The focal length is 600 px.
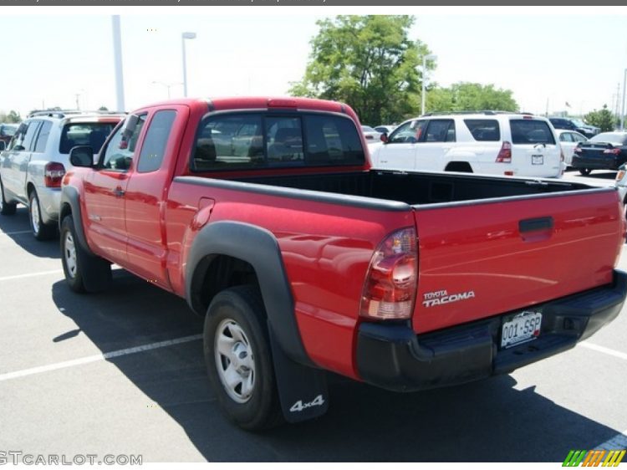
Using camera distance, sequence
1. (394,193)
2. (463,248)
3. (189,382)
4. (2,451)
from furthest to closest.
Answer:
(394,193) → (189,382) → (2,451) → (463,248)

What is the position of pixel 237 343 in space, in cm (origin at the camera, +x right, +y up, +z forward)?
(-46, -67, 370)

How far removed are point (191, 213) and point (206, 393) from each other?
4.14ft

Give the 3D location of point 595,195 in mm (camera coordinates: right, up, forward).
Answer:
(1698, 239, 3624)

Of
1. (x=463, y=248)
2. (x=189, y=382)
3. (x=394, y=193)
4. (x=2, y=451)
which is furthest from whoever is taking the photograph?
(x=394, y=193)

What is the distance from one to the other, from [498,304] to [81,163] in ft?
13.7

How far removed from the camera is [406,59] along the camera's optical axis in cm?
5023

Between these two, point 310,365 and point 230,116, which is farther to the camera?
point 230,116

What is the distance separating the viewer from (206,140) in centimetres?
451

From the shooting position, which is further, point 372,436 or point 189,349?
point 189,349

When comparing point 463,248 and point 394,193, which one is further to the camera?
point 394,193

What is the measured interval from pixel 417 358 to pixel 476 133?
10127 millimetres

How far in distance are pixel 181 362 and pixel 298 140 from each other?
2036mm

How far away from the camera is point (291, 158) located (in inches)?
197

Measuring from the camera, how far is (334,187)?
527 centimetres

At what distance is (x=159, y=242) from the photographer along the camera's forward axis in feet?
14.7

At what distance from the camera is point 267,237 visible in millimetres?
3244

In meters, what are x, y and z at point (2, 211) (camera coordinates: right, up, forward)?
(-6.38, 0.49, 12.39)

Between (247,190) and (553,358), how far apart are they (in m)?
2.89

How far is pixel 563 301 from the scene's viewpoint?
3508mm

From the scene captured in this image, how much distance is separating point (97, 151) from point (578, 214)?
7239 mm

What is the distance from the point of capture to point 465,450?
11.3 feet

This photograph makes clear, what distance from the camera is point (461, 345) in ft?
9.41
